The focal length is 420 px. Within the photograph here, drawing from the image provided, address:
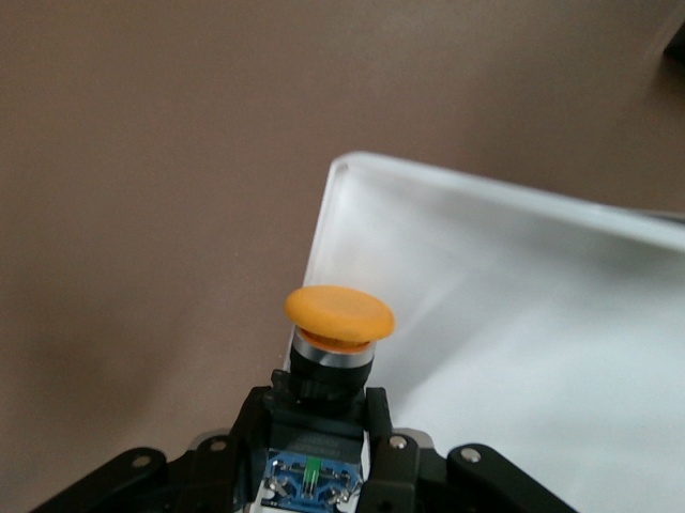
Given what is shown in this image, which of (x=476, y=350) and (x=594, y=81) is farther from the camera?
(x=594, y=81)

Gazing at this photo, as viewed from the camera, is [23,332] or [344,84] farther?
[23,332]

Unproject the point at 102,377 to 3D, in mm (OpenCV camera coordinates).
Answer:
(-253, 125, 427)

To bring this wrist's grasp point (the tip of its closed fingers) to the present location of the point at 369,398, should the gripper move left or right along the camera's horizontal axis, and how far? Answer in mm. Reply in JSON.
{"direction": "right", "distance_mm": 20}

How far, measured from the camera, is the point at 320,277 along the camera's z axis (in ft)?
0.88

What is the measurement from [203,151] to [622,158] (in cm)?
36.3

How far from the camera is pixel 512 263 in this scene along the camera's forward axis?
239mm

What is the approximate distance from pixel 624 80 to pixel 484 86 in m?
0.11

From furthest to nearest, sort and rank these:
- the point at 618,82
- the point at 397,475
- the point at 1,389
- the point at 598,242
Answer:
the point at 1,389, the point at 618,82, the point at 598,242, the point at 397,475

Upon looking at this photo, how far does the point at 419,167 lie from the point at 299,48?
0.465ft

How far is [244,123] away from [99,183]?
15.0cm

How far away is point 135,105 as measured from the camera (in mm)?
364

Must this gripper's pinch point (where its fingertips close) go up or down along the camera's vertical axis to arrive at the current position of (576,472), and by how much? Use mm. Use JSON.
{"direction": "down", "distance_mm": 78}

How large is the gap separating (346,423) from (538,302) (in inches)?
6.17

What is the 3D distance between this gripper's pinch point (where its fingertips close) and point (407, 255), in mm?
117

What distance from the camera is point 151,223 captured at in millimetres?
387

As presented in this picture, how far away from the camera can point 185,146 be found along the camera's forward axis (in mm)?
369

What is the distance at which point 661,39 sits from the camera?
0.33 m

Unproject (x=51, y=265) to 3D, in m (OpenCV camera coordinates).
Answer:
(-0.288, 0.007, 0.403)

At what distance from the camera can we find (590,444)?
258mm

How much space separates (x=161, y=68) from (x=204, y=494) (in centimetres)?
36.7

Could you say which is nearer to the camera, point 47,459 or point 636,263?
point 636,263

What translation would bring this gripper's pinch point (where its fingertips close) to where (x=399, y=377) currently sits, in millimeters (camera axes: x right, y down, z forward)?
(46, 17, 102)

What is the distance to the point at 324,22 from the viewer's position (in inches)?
13.37

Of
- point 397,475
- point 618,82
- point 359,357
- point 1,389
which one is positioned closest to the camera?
point 397,475

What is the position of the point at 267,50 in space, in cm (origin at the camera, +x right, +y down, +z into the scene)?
(-6.6, -17.5, 34.7)

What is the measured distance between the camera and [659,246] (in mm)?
236
